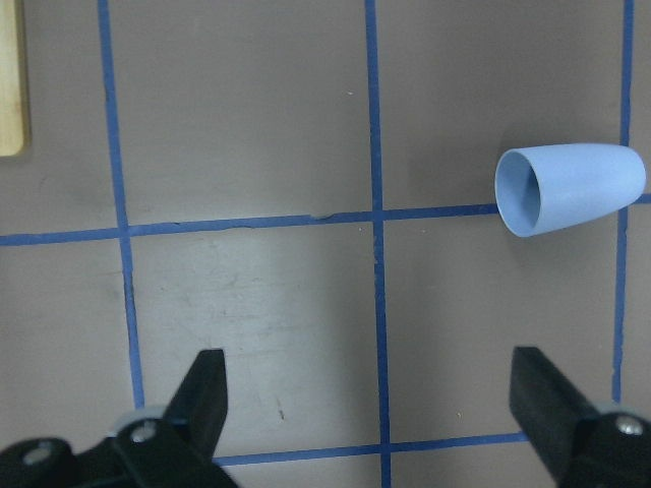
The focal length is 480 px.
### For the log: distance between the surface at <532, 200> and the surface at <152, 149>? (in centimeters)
35.2

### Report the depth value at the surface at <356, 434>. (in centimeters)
48.1

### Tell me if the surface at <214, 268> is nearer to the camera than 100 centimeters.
Yep.

